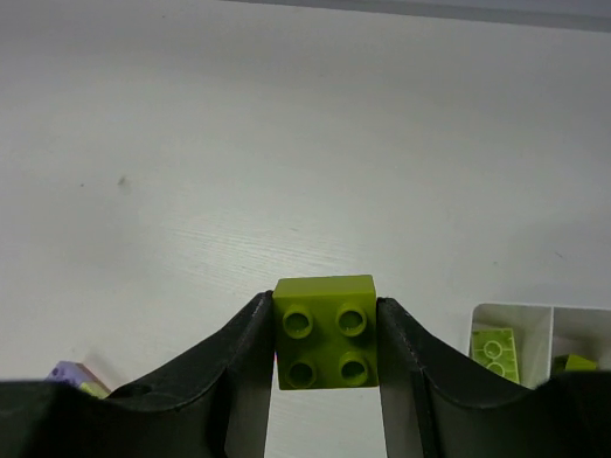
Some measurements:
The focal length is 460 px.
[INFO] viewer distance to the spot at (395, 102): 46.5 cm.
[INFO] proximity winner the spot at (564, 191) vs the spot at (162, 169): The spot at (564, 191).
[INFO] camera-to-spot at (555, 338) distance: 34.8 cm.
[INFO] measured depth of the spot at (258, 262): 43.5 cm.
